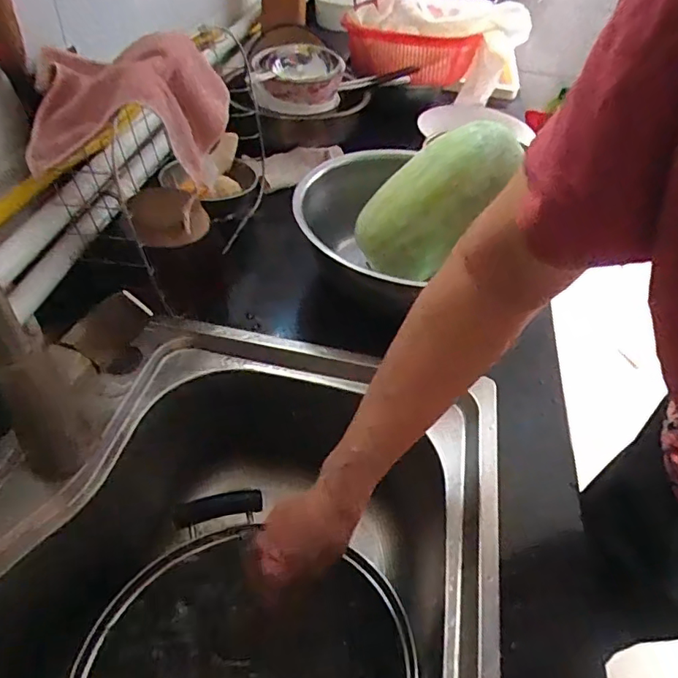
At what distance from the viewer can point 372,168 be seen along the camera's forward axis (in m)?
0.653

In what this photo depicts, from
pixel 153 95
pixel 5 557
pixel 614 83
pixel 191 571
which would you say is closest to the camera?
pixel 614 83

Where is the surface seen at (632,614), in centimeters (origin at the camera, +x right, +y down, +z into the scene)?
(28.3, 26.7, 50.5)

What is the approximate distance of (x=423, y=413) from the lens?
1.316 ft

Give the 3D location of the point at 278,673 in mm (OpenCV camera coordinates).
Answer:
(-55, 302, 473)

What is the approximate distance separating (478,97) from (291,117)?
14.43 inches

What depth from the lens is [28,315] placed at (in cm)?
49.6

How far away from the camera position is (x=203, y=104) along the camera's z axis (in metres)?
0.523

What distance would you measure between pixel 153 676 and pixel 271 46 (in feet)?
2.661

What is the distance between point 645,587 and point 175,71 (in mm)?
660

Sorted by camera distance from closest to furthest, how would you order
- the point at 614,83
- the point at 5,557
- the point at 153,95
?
the point at 614,83 < the point at 5,557 < the point at 153,95

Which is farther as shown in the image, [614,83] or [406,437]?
[406,437]

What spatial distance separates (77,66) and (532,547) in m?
0.672

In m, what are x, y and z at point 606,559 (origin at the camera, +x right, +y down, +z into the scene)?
(0.269, 0.221, 0.525)

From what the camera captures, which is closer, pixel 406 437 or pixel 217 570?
pixel 406 437

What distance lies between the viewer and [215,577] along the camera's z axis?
0.506 m

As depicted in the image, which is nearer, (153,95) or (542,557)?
(153,95)

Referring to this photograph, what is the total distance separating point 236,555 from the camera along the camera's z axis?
1.697 feet

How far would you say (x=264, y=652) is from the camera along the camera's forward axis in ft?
1.581

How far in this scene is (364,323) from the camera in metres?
0.639

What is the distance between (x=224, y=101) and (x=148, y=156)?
16.4cm

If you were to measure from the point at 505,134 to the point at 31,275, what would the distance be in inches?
18.97

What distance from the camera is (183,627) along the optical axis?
0.476 m
